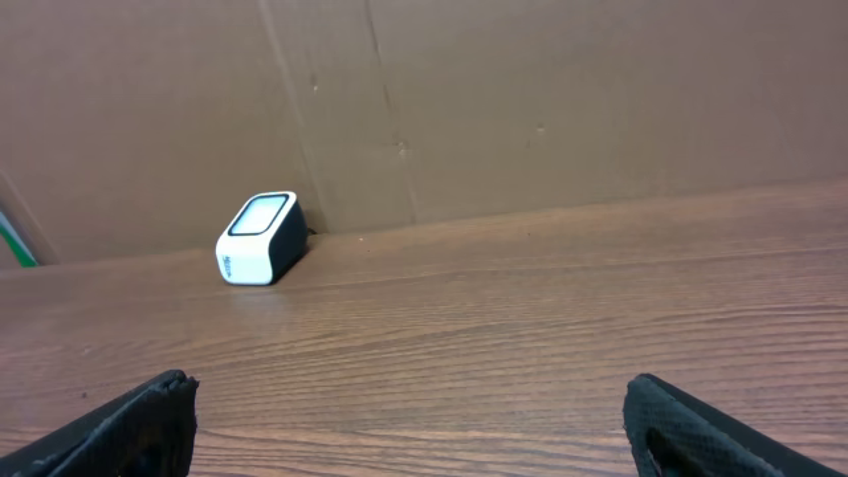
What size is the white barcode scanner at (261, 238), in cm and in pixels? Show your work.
Real size: about 11.4 cm
Edges: (219, 238), (305, 238)
Size in the image = 305 - 219 = 86 px
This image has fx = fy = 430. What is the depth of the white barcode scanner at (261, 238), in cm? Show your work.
Distance from the camera = focal length * real size / size in the image = 430 * 11.4 / 86 = 57.0 cm
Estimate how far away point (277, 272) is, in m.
0.575
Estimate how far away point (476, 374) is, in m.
0.353
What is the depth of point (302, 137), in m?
0.639
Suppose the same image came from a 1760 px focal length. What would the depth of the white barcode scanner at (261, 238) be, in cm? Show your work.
Distance from the camera = focal length * real size / size in the image = 1760 * 11.4 / 86 = 233.3 cm
